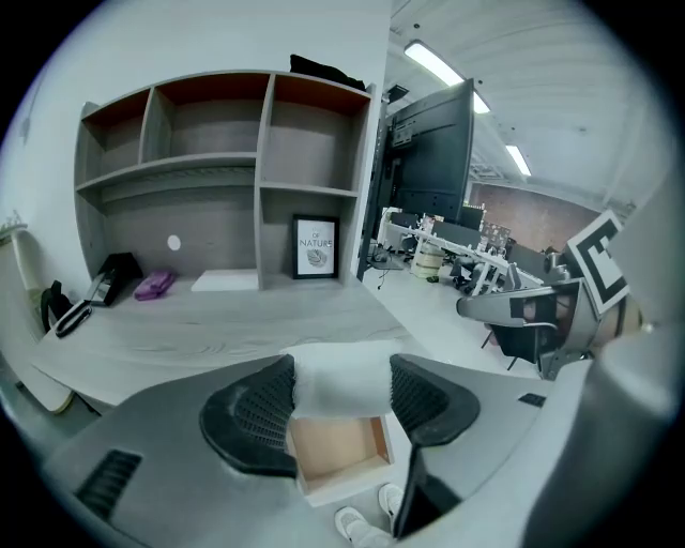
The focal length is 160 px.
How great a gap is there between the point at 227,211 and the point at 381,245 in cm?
93.2

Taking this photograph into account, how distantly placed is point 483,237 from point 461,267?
970 millimetres

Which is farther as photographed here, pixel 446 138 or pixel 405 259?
pixel 405 259

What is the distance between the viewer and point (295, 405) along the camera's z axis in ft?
0.253

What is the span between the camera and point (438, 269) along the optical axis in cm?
261.6

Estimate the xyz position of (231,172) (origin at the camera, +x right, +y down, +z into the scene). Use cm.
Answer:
(-30.7, -28.5, 35.6)

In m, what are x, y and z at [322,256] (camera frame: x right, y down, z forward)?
(-0.062, -0.059, 0.534)

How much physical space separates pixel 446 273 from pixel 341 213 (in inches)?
132.58

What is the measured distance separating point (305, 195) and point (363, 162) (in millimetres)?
204

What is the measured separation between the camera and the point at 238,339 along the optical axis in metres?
0.258

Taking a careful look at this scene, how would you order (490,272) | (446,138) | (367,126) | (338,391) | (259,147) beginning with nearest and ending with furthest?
(338,391), (259,147), (367,126), (446,138), (490,272)

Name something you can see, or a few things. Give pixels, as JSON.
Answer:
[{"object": "open drawer", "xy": [334, 450]}]

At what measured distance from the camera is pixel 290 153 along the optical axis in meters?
0.395

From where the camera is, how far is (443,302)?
198.7cm

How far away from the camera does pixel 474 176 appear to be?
123.28 inches

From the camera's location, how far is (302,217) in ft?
1.597

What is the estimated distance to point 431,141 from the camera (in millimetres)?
596

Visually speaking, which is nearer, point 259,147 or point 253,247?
point 259,147
